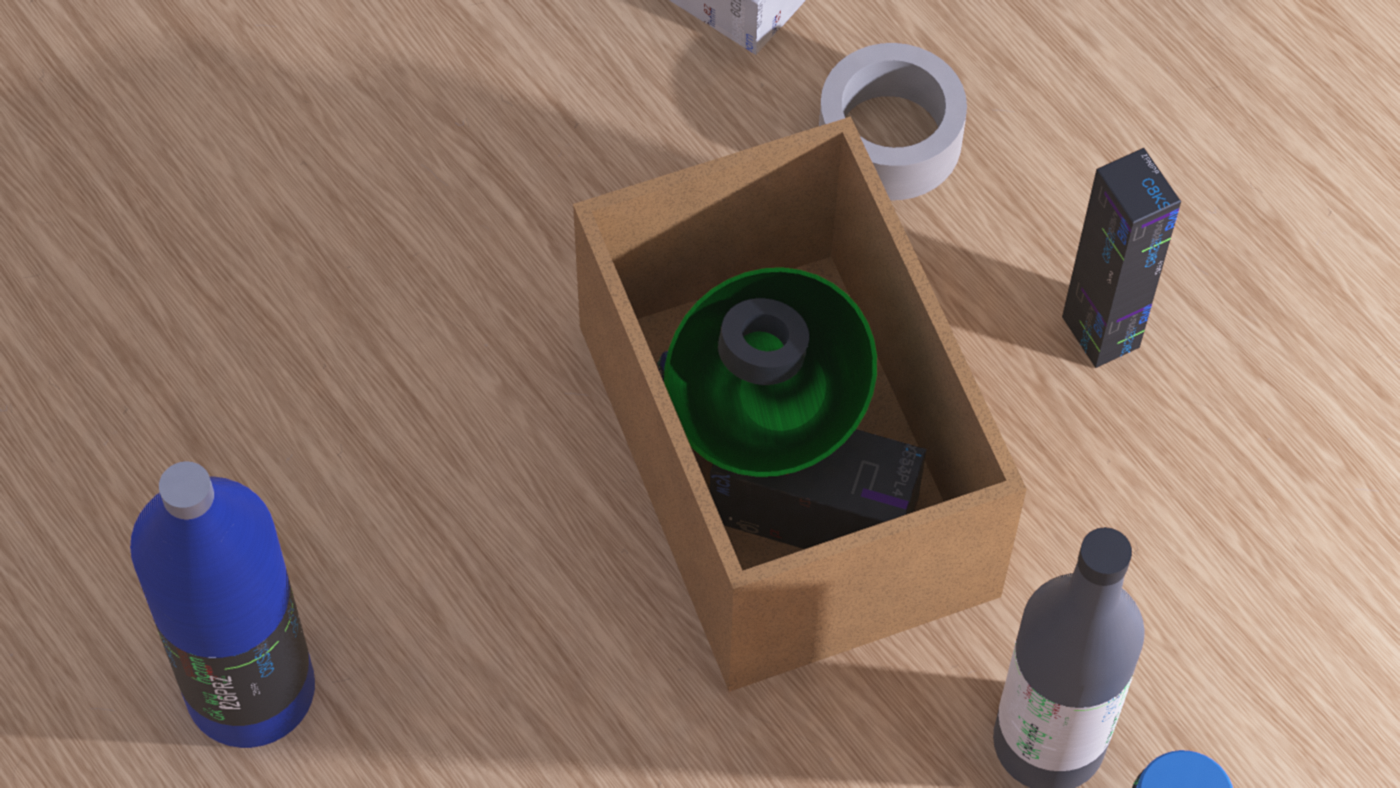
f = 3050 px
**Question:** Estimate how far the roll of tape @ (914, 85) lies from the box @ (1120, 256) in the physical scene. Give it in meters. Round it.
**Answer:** 0.3 m

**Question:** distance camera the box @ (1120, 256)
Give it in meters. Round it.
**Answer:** 2.0 m

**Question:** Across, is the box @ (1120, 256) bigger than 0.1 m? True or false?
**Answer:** false

